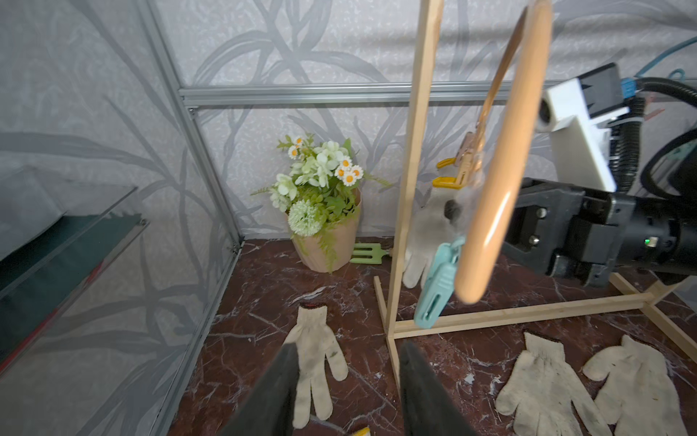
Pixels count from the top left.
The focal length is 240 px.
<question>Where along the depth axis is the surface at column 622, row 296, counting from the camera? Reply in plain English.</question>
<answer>In camera coordinates, the surface at column 622, row 296 has a depth of 54.8 centimetres.</answer>
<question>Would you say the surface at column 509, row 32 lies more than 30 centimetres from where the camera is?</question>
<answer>Yes.</answer>
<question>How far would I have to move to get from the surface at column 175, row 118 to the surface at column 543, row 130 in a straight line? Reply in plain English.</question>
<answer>The Euclidean distance from the surface at column 175, row 118 to the surface at column 543, row 130 measures 64.3 centimetres.</answer>
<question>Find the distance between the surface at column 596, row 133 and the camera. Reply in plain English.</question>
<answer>From the viewpoint of this photo, the surface at column 596, row 133 is 18.5 centimetres away.</answer>
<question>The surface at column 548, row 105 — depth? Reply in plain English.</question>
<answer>The surface at column 548, row 105 lies at roughly 18.5 centimetres from the camera.</answer>
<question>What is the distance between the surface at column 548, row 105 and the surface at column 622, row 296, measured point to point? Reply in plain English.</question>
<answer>Measured point to point, the surface at column 548, row 105 and the surface at column 622, row 296 are 64.0 centimetres apart.</answer>
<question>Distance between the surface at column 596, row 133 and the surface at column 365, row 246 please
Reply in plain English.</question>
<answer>As the crow flies, the surface at column 596, row 133 to the surface at column 365, row 246 is 55.9 centimetres.</answer>
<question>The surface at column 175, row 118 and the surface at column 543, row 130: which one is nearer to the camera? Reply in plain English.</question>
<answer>Between the surface at column 175, row 118 and the surface at column 543, row 130, the one that comes first in depth is the surface at column 543, row 130.</answer>
